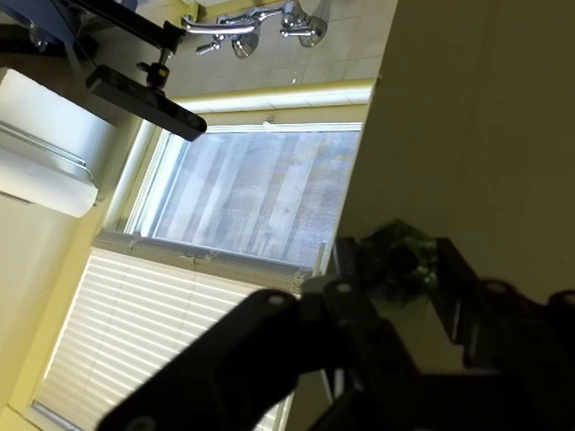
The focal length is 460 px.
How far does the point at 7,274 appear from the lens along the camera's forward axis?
1.115 meters

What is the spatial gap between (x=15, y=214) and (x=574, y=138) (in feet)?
3.941

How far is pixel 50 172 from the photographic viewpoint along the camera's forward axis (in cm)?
113.8

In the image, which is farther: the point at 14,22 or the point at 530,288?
the point at 14,22

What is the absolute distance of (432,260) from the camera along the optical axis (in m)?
0.154

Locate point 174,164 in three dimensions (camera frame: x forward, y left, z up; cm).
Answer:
(119.3, 28.9, 13.1)

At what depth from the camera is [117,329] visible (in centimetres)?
100.9

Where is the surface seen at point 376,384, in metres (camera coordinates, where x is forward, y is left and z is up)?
(0.082, -0.016, -0.030)

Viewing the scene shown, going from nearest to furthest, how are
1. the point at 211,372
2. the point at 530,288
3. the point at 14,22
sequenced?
1. the point at 211,372
2. the point at 530,288
3. the point at 14,22

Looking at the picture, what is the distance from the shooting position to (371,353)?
0.300 ft

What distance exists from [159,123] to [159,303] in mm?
441

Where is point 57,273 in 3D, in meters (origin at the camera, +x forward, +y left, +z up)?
(1.197, 0.584, -0.147)

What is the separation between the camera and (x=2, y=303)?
1.104 metres

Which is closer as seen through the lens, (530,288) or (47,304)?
(530,288)

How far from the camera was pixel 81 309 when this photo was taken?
3.609ft

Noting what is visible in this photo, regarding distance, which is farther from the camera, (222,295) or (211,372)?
(222,295)

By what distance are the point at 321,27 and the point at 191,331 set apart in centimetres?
66.1

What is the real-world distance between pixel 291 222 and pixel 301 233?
36mm

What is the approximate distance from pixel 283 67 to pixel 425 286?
0.872 meters

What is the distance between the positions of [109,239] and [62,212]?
18.1 cm

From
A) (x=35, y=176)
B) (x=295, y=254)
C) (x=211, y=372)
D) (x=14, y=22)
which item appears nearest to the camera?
(x=211, y=372)

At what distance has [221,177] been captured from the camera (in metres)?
1.065

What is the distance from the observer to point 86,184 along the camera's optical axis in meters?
1.205
